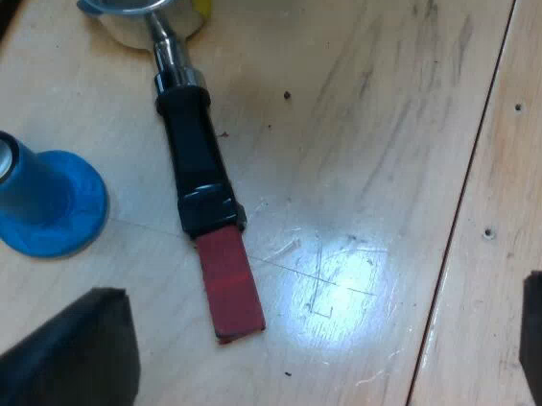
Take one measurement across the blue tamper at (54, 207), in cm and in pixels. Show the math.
True span ≈ 5.0 cm
Edge pixels: (54, 150), (54, 256)
Apparent span = 256 − 150 = 106 px
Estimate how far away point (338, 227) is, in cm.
28.4
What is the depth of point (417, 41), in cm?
31.4
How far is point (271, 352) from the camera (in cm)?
26.6
